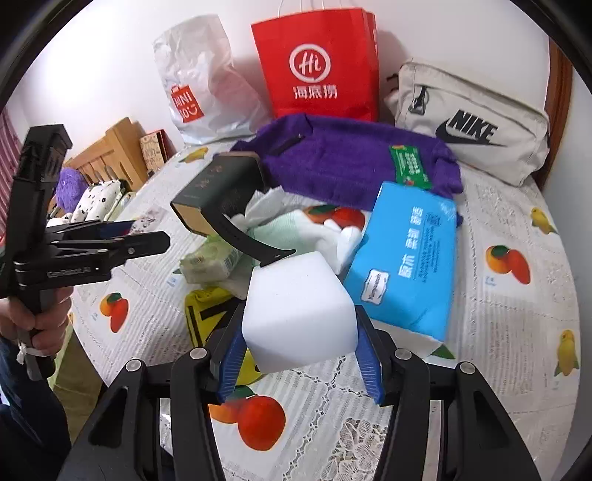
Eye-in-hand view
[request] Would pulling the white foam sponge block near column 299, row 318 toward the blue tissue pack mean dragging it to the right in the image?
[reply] yes
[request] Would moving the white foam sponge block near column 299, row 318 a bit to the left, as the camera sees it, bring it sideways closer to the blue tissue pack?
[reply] no
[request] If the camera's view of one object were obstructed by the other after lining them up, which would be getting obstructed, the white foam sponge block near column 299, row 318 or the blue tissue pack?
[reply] the blue tissue pack
